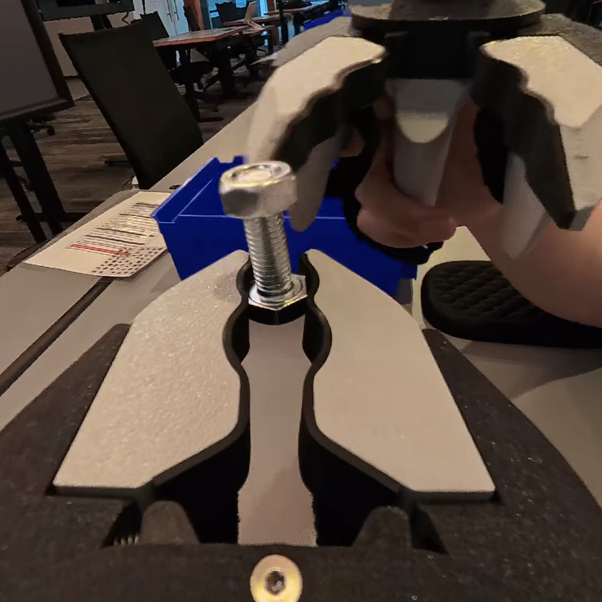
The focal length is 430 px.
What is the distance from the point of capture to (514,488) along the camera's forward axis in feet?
0.220

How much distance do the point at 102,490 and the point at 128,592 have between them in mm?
18

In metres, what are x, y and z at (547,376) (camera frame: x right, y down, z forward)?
(0.212, 0.064, 0.386)

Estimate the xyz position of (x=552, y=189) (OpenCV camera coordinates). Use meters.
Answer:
(0.055, -0.025, 0.095)

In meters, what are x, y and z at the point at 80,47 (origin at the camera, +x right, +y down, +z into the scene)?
(-0.558, -0.643, 1.032)

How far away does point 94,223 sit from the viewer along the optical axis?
2.334ft

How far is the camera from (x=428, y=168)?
18.3 centimetres

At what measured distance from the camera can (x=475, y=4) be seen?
0.165 meters

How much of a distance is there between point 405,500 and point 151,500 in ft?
0.121

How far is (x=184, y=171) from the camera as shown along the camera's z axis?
101.4 centimetres

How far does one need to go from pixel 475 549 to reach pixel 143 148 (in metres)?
1.304

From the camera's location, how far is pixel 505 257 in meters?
0.327

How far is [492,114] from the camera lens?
0.152 m

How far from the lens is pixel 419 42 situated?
16.0 centimetres

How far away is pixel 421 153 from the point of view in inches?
6.98
